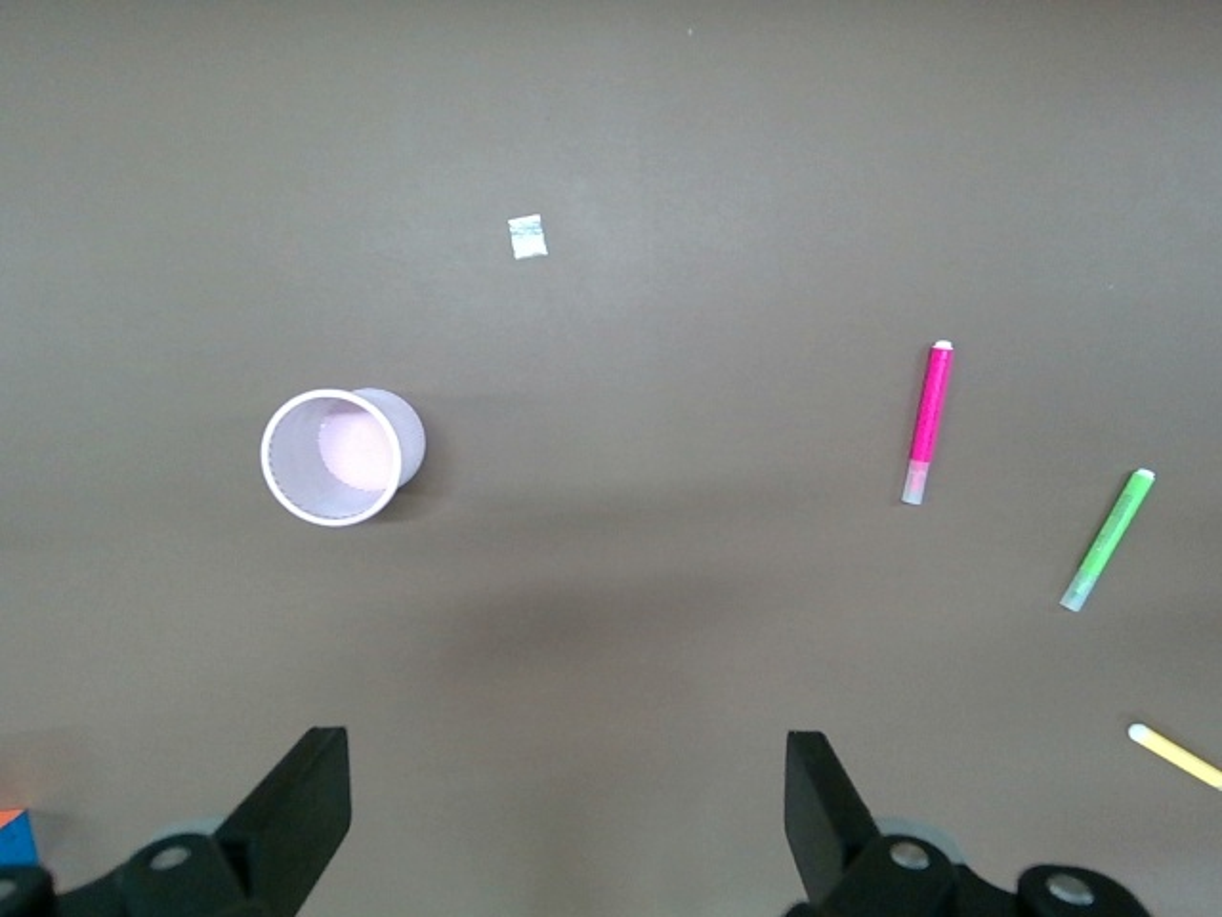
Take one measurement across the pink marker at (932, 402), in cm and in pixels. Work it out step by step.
Physical size: about 13.2 cm
Opposite edges: (912, 504), (944, 341)
Size in pixels = sqrt((944 - 912)^2 + (504 - 341)^2) = 166 px
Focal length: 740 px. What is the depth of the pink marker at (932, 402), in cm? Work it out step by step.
Distance from the camera = focal length * physical size / size in pixels = 740 * 13.2 / 166 = 58.8 cm
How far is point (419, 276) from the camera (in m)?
0.553
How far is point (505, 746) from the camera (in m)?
0.621
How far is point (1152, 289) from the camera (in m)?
0.586
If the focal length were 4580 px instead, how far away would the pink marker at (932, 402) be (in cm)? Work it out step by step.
Distance from the camera = focal length * physical size / size in pixels = 4580 * 13.2 / 166 = 364.2 cm
